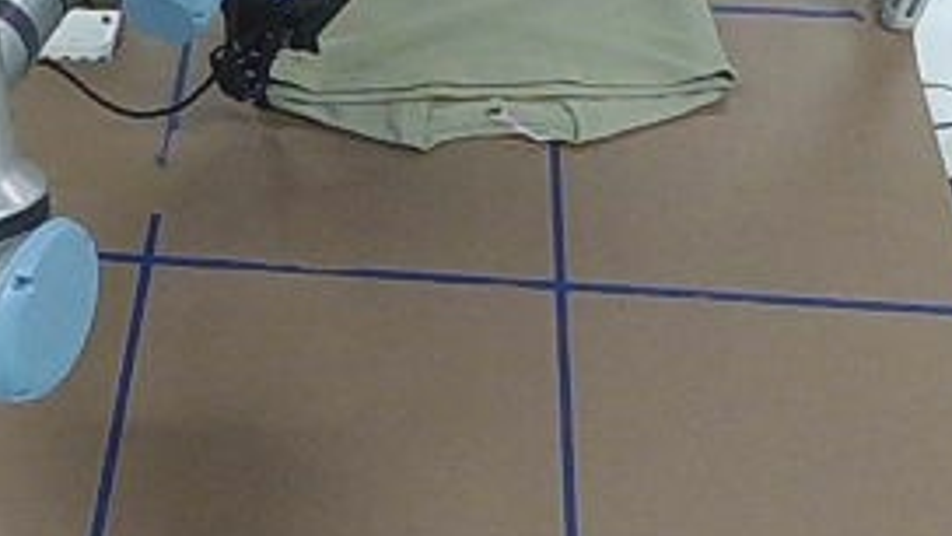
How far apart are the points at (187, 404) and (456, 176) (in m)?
0.371
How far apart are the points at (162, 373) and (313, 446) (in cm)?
15.8
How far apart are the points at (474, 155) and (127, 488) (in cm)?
49.9
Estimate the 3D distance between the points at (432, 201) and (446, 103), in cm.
12.9
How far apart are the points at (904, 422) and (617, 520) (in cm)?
28.6
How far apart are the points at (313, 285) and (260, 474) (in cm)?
20.7
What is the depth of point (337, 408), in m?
1.157
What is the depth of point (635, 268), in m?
1.247
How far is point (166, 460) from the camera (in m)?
1.126
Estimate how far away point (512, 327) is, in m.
1.211
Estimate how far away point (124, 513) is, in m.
1.097
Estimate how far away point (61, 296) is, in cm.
79.0
